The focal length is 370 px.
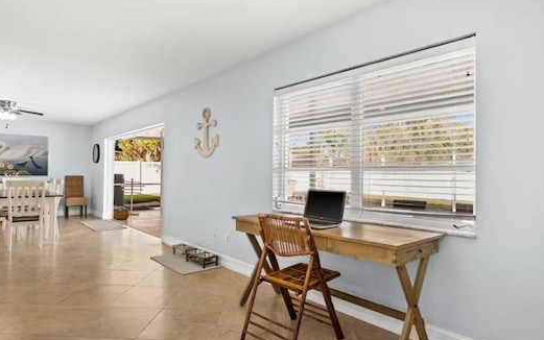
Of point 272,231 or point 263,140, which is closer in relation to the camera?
point 272,231

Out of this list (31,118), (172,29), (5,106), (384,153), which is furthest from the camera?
(31,118)

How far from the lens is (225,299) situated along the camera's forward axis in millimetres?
3432

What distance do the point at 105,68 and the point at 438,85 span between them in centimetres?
384

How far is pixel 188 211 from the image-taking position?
543 cm

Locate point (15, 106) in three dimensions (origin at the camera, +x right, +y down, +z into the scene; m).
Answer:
(-4.68, -1.15, 6.80)

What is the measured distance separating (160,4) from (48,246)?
428 centimetres

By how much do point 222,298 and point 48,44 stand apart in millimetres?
3085

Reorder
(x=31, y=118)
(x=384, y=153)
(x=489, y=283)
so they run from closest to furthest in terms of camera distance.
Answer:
(x=489, y=283) < (x=384, y=153) < (x=31, y=118)

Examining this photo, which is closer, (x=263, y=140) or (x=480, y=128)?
(x=480, y=128)

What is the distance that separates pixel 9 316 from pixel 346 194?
287 cm

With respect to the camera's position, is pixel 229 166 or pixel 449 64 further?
pixel 229 166

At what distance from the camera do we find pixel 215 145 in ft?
15.7

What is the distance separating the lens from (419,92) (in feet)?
8.97

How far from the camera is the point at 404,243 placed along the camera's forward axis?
2223 mm

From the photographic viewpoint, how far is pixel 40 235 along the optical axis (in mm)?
5517

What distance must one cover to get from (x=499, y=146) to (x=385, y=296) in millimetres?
1352

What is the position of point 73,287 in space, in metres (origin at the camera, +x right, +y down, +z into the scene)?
(-1.97, 1.17, 3.70)

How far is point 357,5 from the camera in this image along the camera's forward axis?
2979mm

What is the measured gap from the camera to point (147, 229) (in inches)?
282

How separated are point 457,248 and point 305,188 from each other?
150 cm

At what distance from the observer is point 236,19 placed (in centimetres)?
323

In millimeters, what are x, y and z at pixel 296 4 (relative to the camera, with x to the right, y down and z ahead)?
(192, -1318, 2968)
